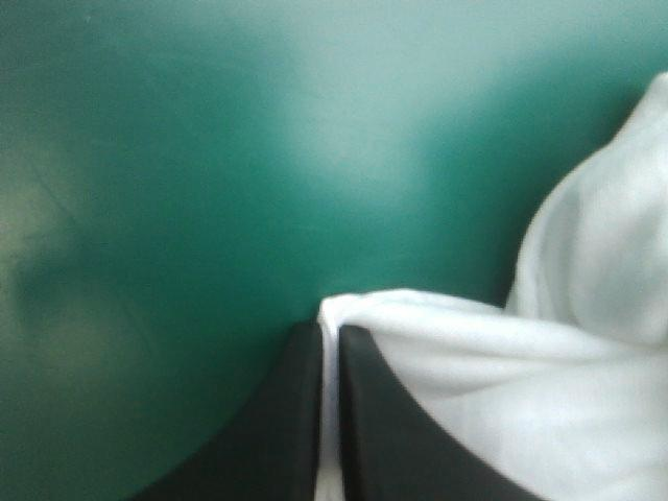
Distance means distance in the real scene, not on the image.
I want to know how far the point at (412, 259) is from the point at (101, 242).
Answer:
6.8 cm
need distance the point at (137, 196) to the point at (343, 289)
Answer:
4.9 cm
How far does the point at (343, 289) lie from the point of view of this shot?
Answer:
11.9 cm
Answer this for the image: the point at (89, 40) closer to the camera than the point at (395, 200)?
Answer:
yes
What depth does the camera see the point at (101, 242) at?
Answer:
10.7 cm
